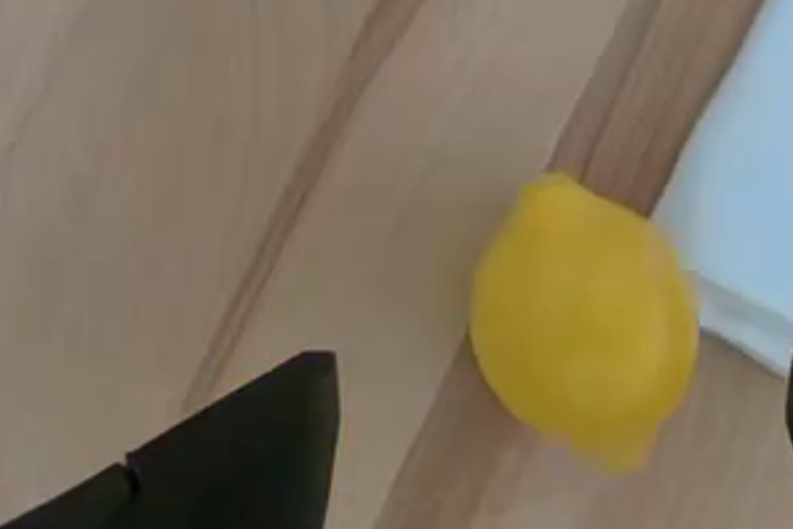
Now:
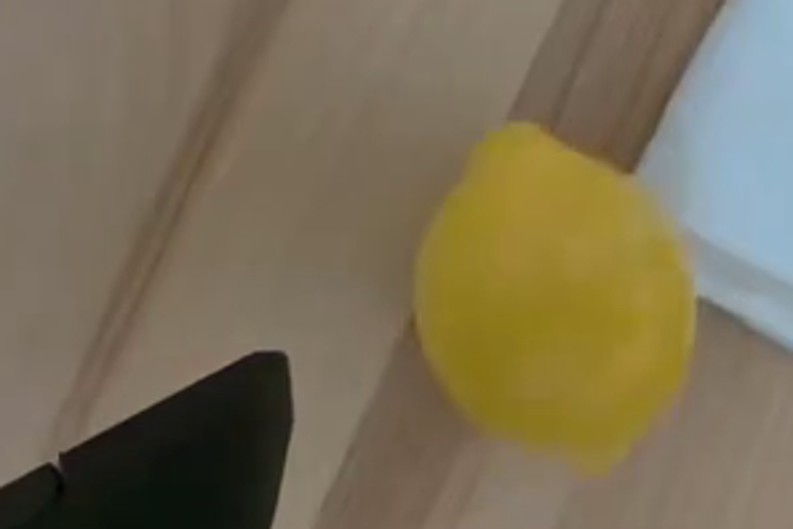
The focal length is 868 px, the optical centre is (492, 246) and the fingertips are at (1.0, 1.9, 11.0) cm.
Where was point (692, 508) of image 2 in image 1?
[703, 515]
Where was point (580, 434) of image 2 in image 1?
[604, 438]
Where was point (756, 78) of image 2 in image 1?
[750, 141]
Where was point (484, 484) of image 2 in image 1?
[525, 482]
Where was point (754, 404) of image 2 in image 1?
[754, 423]
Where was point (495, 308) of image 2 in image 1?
[535, 324]
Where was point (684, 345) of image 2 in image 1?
[688, 361]
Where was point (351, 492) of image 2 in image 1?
[411, 486]
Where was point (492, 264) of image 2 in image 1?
[532, 289]
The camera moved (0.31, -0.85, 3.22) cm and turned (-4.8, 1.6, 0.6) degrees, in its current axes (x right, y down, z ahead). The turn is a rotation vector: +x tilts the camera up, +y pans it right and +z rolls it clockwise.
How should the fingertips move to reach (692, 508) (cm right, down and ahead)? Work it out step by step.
Match in image 1: (703, 515)
Lens distortion: small
Corrected for the turn = (703, 515) rotated by (4.8, -1.6, -0.6) degrees = (676, 434)
Shift in y = 434 − 508 = -74 px
Pixels from centre = 434 − 246 = 188 px
Depth = (focal length × move down − pixels from centre × move ahead) / shift = (868 × (-0.85) − 188 × 3.22) / (-74) = (-737.8 − 605.36) / (-74) = -1343.16 / (-74) = 18.2 cm
Right of the camera = (x − centre x) × depth / focal length = (692 − 492) × 18.2 / 868 = 4.2 cm
Down from the camera = (y − centre y) × depth / focal length = (508 − 246) × 18.2 / 868 = 5.5 cm
From the fingertips = (right, down, depth) − fingertips = (4.2, 5.5, 18.2) − (1.0, 1.9, 11.0) = (3.2, 3.6, 7.2) cm
Would the fingertips close on that exact spot? no
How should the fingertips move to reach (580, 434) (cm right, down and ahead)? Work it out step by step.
Match in image 1: (604, 438)
Lens distortion: small
Corrected for the turn = (604, 438) rotated by (4.8, -1.6, -0.6) degrees = (580, 361)
Shift in y = 361 − 434 = -73 px
Pixels from centre = 361 − 246 = 115 px
Depth = (focal length × move down − pixels from centre × move ahead) / shift = (868 × (-0.85) − 115 × 3.22) / (-73) = (-737.8 − 370.3) / (-73) = -1108.1 / (-73) = 15.2 cm
Right of the camera = (x − centre x) × depth / focal length = (580 − 492) × 15.2 / 868 = 1.5 cm
Down from the camera = (y − centre y) × depth / focal length = (434 − 246) × 15.2 / 868 = 3.3 cm
From the fingertips = (right, down, depth) − fingertips = (1.5, 3.3, 15.2) − (1.0, 1.9, 11.0) = (0.5, 1.4, 4.2) cm
Would the fingertips close on that exact spot? no
